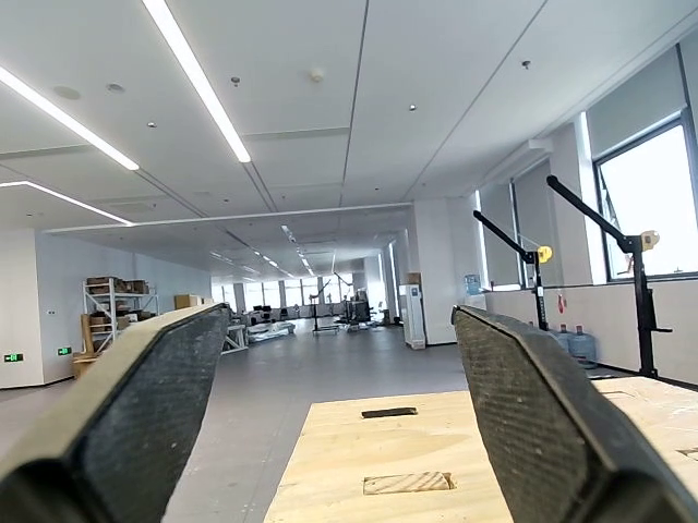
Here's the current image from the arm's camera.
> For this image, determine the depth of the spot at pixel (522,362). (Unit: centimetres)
It's about 6.5 centimetres away.
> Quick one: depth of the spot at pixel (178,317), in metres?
I'd say 0.075 metres.
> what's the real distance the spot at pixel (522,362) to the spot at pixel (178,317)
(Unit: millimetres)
Roughly 74 millimetres in a straight line.
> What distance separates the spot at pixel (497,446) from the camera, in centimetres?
I'd say 7.7 centimetres.
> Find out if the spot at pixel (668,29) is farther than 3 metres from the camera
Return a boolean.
False
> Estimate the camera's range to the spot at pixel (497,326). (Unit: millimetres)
75 millimetres, roughly.
